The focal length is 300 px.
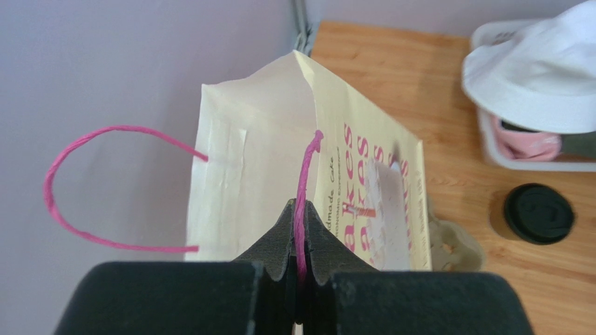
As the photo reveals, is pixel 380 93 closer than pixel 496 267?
No

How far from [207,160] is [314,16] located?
586 mm

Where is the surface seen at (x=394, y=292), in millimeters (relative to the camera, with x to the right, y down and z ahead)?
(10, 13, 32)

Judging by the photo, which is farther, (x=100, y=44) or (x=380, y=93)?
(x=380, y=93)

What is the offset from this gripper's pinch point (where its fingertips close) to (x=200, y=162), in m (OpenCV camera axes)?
(-0.075, -0.025, 0.075)

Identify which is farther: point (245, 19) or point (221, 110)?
point (245, 19)

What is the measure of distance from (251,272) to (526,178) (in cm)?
64.4

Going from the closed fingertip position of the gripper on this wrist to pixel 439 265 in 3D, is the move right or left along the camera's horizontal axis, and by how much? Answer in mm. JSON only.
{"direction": "right", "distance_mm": 233}

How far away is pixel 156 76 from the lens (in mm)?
309

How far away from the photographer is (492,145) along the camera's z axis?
45.3 cm

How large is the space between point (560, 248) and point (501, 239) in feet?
0.297

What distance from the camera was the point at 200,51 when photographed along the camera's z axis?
1.218ft

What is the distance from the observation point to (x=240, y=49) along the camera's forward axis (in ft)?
1.537

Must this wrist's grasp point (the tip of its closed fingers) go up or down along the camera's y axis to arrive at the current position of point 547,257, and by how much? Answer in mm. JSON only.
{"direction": "down", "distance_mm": 126}

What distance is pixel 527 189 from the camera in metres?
0.432

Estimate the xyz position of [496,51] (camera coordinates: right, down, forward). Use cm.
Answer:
(29.2, -17.8, 45.0)

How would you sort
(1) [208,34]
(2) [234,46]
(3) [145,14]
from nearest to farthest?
(3) [145,14] < (1) [208,34] < (2) [234,46]

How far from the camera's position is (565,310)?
46.9 centimetres

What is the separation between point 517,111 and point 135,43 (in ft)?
1.622

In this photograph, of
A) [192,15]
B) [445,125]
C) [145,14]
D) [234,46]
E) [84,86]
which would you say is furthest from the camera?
[445,125]

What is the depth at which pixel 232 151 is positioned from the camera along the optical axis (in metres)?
0.247

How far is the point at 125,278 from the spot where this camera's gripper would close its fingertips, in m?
0.118

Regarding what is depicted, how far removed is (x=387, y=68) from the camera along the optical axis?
0.633 meters

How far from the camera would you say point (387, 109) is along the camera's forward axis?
1.984 ft

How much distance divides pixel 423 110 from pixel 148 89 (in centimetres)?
49.3

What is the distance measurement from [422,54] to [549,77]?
275 millimetres

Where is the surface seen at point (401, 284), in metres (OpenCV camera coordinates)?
(0.011, 0.012, 0.032)
